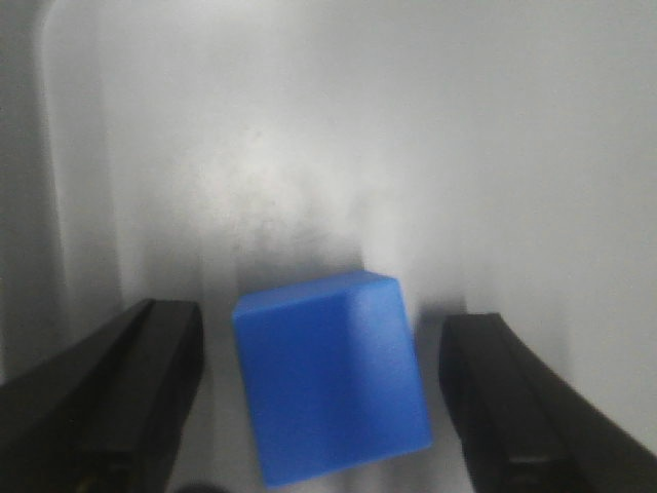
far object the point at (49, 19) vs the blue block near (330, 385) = the point at (49, 19)
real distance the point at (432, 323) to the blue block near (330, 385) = 4 cm
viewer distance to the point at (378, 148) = 14 cm
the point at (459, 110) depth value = 14 cm
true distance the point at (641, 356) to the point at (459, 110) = 9 cm
